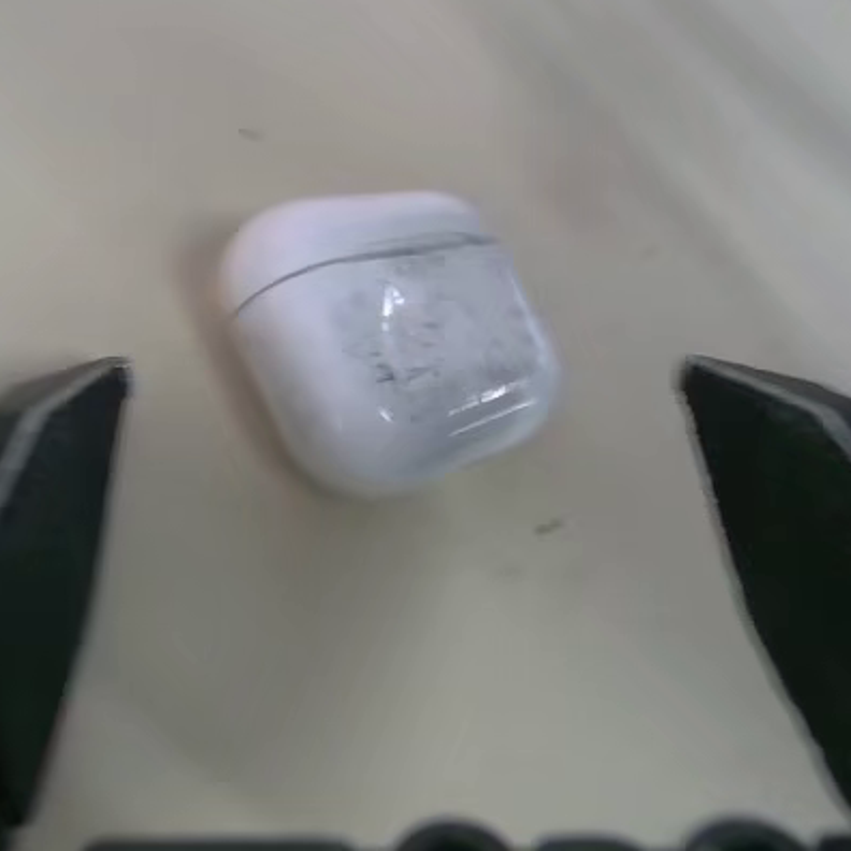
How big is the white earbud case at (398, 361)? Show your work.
Real size ≈ 4.1 cm
Edge pixels: (326, 198), (446, 469)
Size in the image = √((446 - 326)² + (469 - 198)²) = 296 px
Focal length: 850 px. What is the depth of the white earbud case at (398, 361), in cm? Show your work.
Depth = focal length · real size / size in the image = 850 · 4.1 / 296 = 11.8 cm
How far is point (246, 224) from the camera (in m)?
0.13
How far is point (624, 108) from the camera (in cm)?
22.9
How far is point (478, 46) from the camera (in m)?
0.20
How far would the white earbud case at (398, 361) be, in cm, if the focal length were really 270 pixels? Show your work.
Depth = focal length · real size / size in the image = 270 · 4.1 / 296 = 3.7 cm
